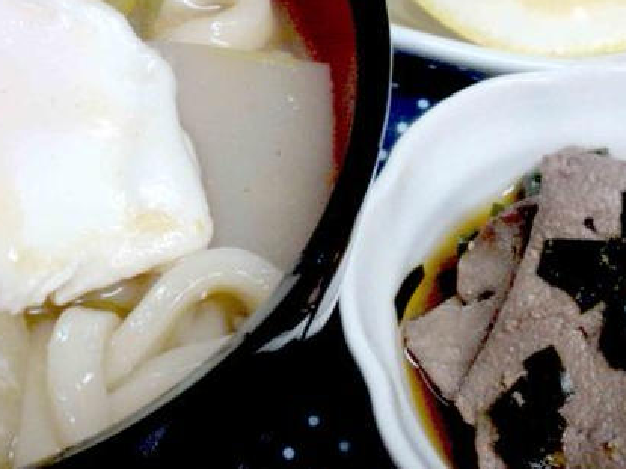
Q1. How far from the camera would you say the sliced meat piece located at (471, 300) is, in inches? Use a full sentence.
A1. The distance between the lens and the sliced meat piece located at (471, 300) is 14.0 inches.

